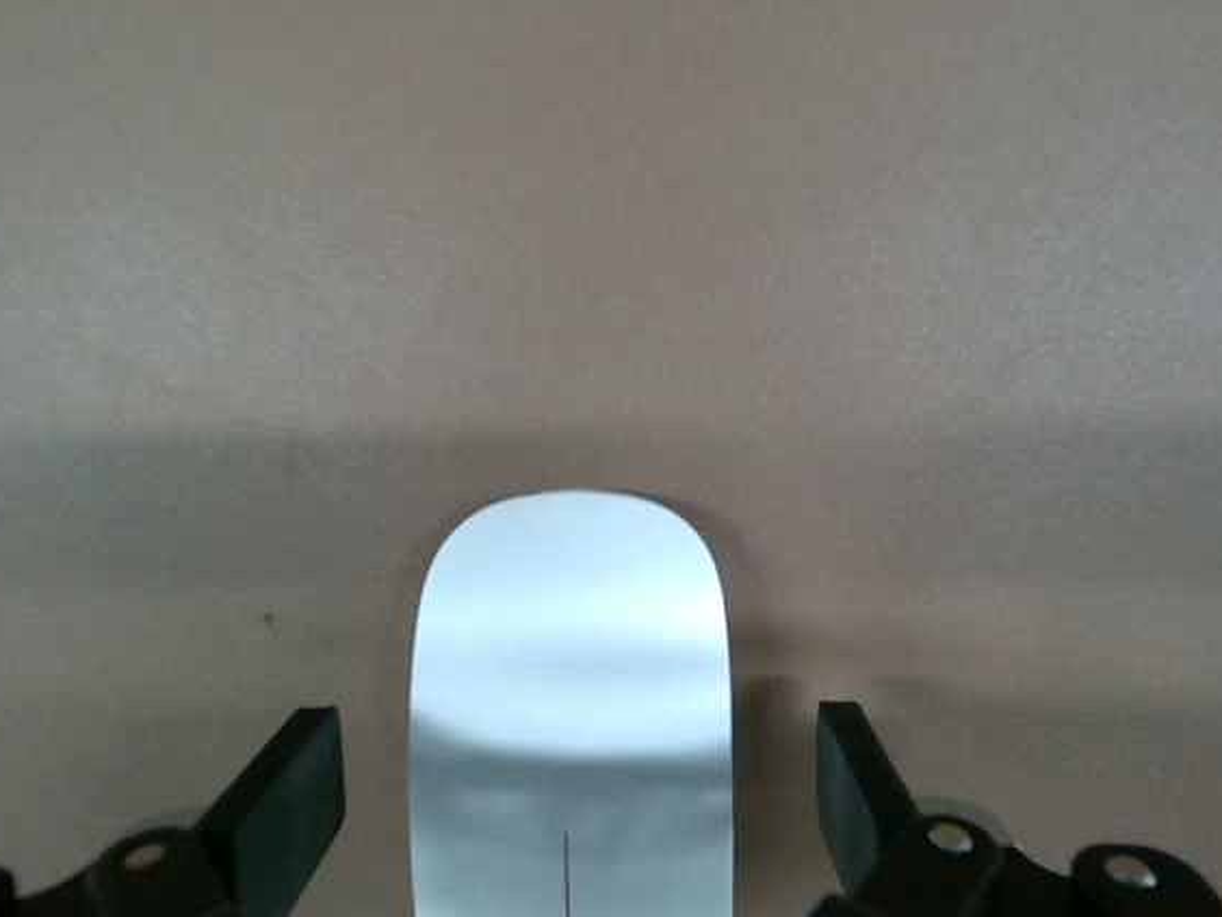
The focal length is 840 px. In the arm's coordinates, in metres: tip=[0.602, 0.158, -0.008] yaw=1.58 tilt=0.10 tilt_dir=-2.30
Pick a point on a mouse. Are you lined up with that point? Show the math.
Mouse: pixel (573, 703)
Spot straight below the gripper: (582, 723)
Offset right in the picture ≈ 0.001 m
Offset up in the picture ≈ 0.009 m
Picture right, in the arm's axes = (cos(yaw), sin(yaw)) = (cos(1.58), sin(1.58)) = (-0.009, 1.000)
Picture up, in the arm's axes = (-sin(yaw), cos(yaw)) = (-1.000, -0.009)
Move = offset right × picture right + offset up × picture up = 0.001 × (-0.009, 1.000) + 0.009 × (-1.000, -0.009) = (-0.009, 0.001) m
Goal = tip + move = (0.602, 0.158) + (-0.009, 0.001) = (0.593, 0.159) m
Distance to move = √((-0.009)² + 0.001²) = 0.009 m
Lined up (within 0.02 m)? 0.009 < 0.02, so yes
